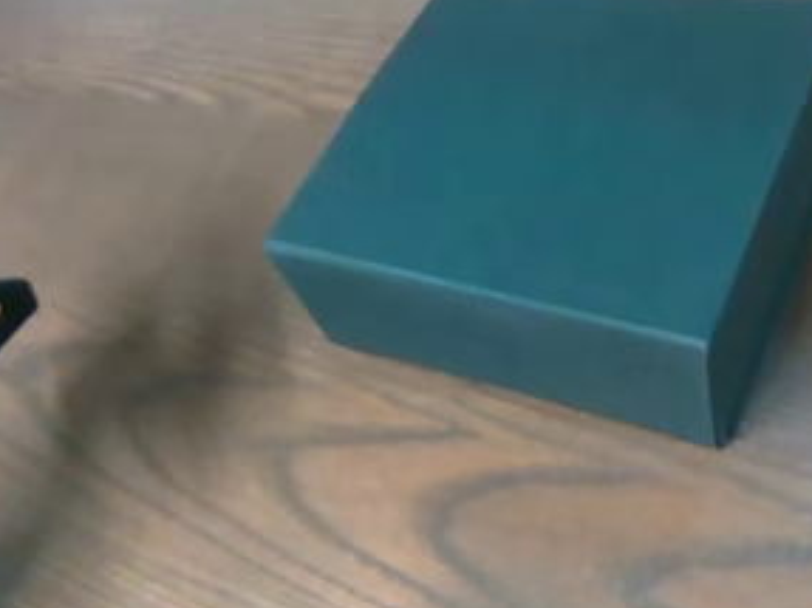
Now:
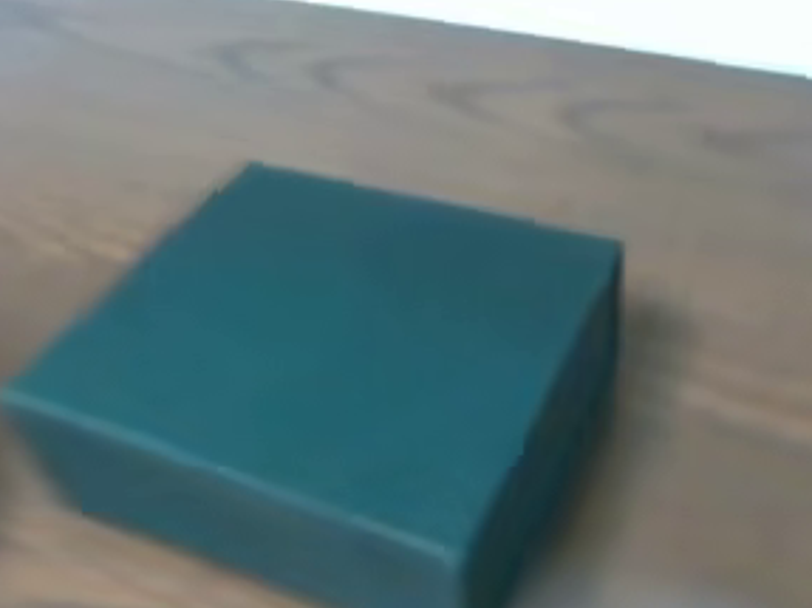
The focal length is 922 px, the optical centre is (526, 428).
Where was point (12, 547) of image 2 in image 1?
[299, 381]
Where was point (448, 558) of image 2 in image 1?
[693, 349]
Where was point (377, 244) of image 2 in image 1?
[583, 45]
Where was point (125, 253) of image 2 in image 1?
[338, 97]
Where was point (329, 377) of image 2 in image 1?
[557, 188]
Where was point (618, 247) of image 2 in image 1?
out of view
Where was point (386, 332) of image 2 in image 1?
[605, 135]
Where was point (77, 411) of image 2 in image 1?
[337, 253]
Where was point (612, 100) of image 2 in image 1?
out of view
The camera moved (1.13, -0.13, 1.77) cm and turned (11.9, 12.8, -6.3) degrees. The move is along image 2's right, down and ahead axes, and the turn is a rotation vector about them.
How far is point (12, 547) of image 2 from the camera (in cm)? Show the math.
In image 1: (299, 381)
Lens distortion: small
Without the rotation = (299, 381) rotated by (-11.9, -12.8, 6.3) degrees = (57, 539)
Shift in x = 57 - 12 = 45 px
Pixels from centre = 57 - 526 = -469 px
Depth = (focal length * move right - pixels from centre * move ahead) / shift = (922 * 1.13 - (-469) * 1.77) / 45 = (1041.86 - (-830.13)) / 45 = 1871.99 / 45 = 41.6 cm
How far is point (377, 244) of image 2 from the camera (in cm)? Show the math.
In image 1: (583, 45)
Lens distortion: small
Without the rotation = (583, 45) rotated by (-11.9, -12.8, 6.3) degrees = (408, 250)
Shift in x = 408 - 377 = 31 px
Pixels from centre = 408 - 526 = -118 px
Depth = (focal length * move right - pixels from centre * move ahead) / shift = (922 * 1.13 - (-118) * 1.77) / 31 = (1041.86 - (-208.86)) / 31 = 1250.72 / 31 = 40.3 cm
